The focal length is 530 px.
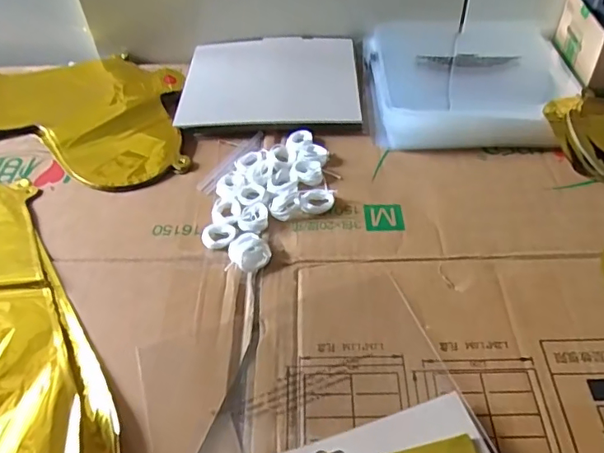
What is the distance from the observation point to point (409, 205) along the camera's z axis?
0.482 m

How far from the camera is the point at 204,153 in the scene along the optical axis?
54.9 centimetres

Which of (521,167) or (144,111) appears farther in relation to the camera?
(144,111)

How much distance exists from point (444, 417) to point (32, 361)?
0.286m

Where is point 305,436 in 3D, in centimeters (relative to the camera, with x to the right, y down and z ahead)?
(0.2, 13.6, 34.5)

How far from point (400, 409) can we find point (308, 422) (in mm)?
62

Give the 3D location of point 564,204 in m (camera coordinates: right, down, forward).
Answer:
(0.234, -0.019, 0.475)

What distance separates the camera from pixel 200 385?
1.210 feet

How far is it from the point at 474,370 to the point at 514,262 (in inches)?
4.24

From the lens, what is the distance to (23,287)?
422 mm

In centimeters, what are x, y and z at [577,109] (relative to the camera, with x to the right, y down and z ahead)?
(27.5, -11.6, 53.2)

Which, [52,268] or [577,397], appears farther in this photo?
[52,268]

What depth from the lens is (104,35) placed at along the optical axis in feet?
2.250

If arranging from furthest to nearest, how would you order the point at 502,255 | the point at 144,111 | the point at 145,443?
the point at 144,111 > the point at 502,255 > the point at 145,443

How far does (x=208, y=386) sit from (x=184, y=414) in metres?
0.024

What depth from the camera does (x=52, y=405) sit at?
0.354m

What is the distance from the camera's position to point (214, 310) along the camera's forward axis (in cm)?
41.1

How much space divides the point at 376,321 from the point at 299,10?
1.489ft

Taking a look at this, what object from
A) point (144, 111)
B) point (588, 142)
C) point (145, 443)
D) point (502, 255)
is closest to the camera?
point (145, 443)

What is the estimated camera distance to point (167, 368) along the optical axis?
379 millimetres

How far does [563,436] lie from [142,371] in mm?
284

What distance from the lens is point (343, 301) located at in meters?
0.411

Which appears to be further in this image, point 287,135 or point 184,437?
point 287,135
